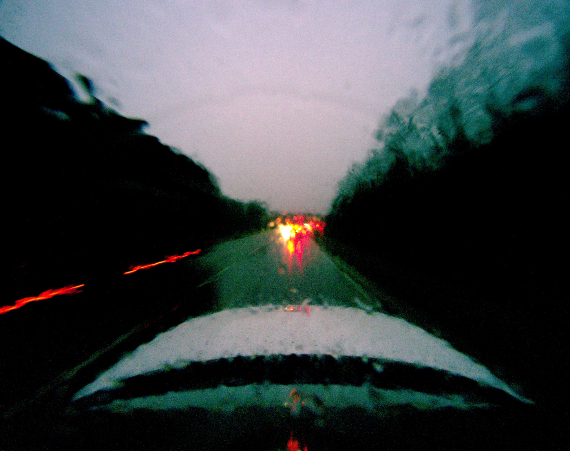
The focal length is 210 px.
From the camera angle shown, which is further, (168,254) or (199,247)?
(199,247)

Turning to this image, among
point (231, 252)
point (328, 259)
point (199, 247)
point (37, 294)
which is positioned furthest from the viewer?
point (231, 252)

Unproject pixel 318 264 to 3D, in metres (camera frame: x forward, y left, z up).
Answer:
(33.78, -4.62, -6.28)

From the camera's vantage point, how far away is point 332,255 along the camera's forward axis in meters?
10.8

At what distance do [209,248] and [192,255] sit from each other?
1.05m

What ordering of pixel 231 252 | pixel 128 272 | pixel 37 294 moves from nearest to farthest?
pixel 37 294 → pixel 128 272 → pixel 231 252

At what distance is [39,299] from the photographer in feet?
8.94

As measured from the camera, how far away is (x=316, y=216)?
3408 cm

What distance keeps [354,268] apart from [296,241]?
732 inches

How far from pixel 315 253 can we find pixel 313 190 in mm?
9914

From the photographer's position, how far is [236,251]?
1226 cm

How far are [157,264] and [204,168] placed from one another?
3905mm

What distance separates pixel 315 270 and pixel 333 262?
25.3 m

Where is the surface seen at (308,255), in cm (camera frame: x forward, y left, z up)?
(3408, -316, -501)

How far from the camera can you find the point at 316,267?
33.7 metres

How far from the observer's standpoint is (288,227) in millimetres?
71524

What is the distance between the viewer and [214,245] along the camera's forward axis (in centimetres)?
847

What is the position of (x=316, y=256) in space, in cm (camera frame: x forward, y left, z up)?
(3398, -445, -510)

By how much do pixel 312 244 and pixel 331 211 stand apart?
19.9 feet

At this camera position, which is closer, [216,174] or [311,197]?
[216,174]

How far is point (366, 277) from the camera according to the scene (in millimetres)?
6352

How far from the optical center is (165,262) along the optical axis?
542cm

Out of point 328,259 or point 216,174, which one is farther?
point 328,259
